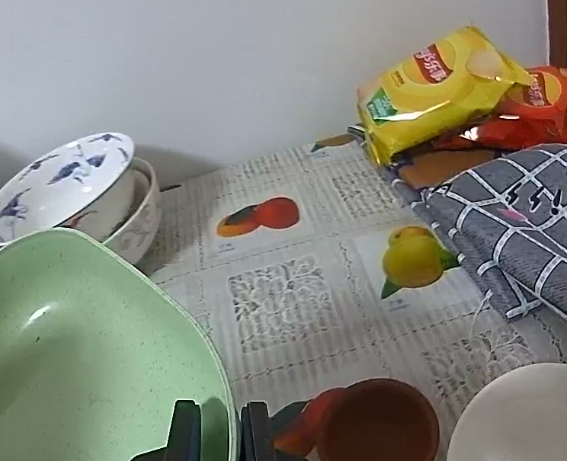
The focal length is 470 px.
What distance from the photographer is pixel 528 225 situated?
334 millimetres

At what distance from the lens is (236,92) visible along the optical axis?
20.66 inches

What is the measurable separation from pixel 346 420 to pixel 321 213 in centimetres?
23.1

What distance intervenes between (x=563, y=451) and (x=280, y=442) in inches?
7.05

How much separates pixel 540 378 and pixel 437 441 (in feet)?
0.226

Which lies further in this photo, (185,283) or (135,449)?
(185,283)

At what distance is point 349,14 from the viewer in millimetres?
503

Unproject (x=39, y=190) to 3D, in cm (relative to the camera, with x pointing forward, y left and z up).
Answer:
(47.7, 27.1, 5.2)

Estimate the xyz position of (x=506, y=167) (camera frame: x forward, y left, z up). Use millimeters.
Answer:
(377, -195, 60)

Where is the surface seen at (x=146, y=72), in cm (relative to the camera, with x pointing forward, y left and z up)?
(48.5, 14.5, 17.9)

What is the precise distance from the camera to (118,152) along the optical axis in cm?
46.8

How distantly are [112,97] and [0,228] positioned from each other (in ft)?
0.626

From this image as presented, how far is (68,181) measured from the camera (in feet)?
1.617

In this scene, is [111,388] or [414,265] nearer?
[111,388]

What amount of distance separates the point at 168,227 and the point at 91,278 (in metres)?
0.342

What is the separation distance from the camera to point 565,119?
406mm

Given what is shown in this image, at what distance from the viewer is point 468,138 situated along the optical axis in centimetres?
46.1

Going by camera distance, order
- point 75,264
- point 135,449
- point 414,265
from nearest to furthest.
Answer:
point 135,449, point 75,264, point 414,265

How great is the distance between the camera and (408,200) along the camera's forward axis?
0.437 metres

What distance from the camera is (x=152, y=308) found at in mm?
138

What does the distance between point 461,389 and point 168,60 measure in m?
0.429

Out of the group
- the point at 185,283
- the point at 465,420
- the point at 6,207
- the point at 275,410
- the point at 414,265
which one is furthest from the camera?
the point at 6,207

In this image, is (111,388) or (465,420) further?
(465,420)
